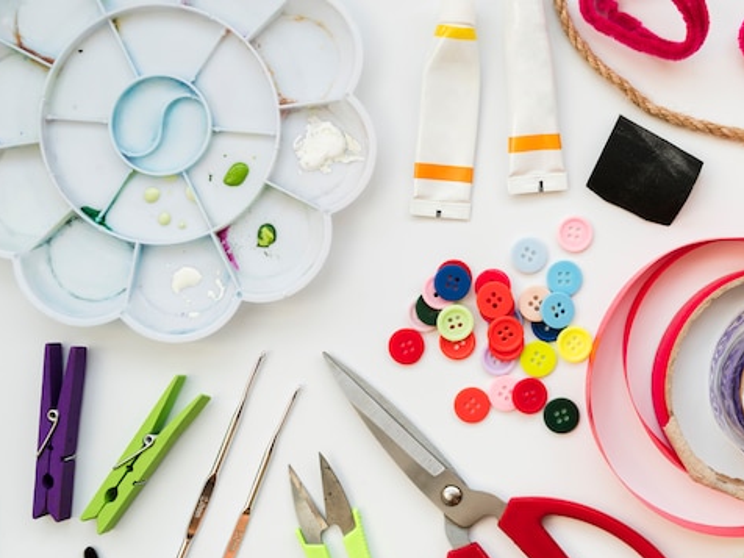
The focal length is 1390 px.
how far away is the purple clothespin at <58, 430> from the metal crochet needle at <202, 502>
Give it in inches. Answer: 2.5 inches
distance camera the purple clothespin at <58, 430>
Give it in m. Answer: 0.565 metres
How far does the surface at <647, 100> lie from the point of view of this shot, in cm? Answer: 55.7 centimetres
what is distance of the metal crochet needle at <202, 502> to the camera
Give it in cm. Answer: 57.1 centimetres
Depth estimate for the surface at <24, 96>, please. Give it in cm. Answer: 54.9 centimetres
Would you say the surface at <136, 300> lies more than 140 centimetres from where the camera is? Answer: no
